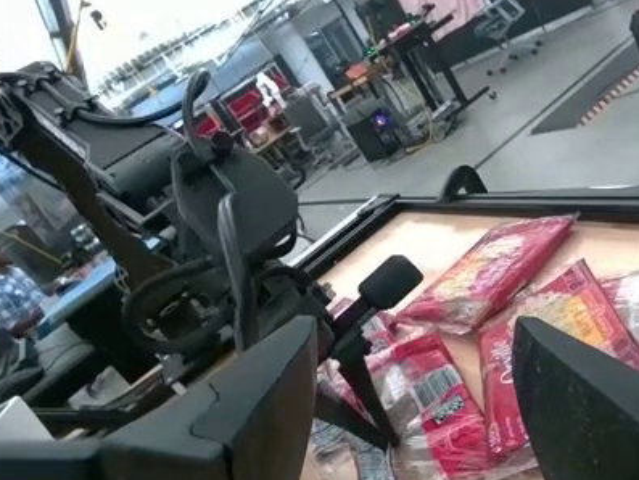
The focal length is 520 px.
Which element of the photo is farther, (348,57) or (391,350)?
(348,57)

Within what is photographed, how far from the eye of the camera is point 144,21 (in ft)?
15.169

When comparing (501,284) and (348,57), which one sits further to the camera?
(348,57)

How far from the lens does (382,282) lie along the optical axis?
0.345m

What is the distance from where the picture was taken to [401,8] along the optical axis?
4.573m

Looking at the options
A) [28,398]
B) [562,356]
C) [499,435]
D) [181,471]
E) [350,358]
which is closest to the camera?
[181,471]

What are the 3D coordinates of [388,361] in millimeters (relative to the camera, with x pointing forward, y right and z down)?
(414, 56, 98)

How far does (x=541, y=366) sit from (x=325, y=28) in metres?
5.156

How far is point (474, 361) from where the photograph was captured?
0.378 metres

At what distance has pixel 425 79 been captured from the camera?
4.595m

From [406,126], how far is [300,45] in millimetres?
1245

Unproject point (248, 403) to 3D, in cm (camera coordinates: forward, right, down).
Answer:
(6.9, -0.9, 2.1)

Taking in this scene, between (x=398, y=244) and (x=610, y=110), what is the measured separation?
9.420 feet

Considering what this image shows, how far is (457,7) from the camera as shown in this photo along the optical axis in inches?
177.68

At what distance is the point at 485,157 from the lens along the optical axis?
332.6 centimetres

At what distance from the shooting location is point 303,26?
483.8 centimetres

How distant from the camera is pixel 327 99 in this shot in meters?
4.927

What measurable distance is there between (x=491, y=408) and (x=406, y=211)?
571mm

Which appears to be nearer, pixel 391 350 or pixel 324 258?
pixel 391 350

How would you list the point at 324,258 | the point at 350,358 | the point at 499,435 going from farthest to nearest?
1. the point at 324,258
2. the point at 350,358
3. the point at 499,435

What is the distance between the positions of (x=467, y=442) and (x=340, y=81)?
4.896 metres

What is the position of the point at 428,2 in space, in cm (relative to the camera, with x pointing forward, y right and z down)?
(453.0, 97.0, -209.0)

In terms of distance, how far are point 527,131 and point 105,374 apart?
308.2 centimetres
